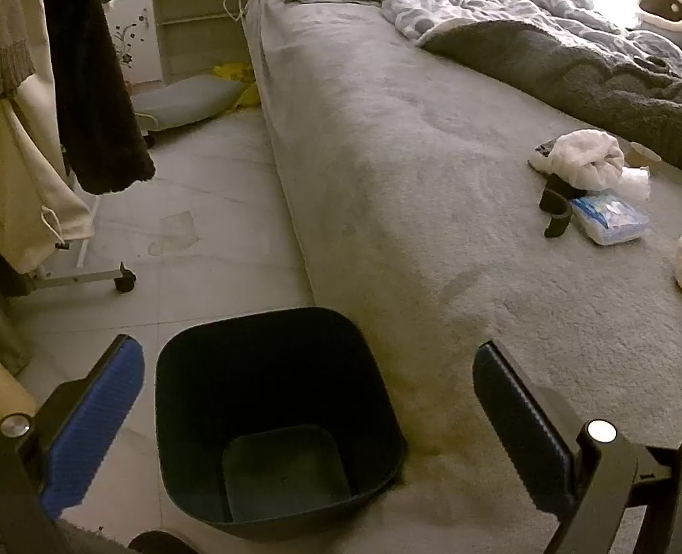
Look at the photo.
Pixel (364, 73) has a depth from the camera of 56.7 cm.
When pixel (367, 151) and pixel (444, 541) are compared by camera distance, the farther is pixel (367, 151).
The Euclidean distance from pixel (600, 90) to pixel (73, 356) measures 99.0 cm.
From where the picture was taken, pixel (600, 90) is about 46.0 cm away.
